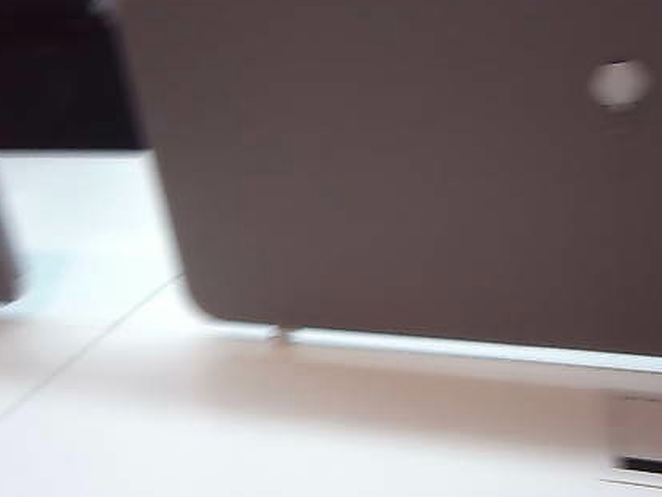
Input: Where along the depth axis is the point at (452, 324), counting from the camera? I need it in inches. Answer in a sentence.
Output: In this image, the depth of the point at (452, 324) is roughly 25.1 inches.
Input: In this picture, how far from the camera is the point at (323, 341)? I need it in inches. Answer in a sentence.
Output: The z-distance from the camera to the point at (323, 341) is 28.2 inches.
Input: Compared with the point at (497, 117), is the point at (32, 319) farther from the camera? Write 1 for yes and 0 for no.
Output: 1
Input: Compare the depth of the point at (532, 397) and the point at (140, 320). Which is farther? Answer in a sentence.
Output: From the camera's viewpoint, the farther of the point at (532, 397) and the point at (140, 320) is the point at (140, 320).
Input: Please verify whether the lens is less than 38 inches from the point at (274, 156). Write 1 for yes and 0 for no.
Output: 1
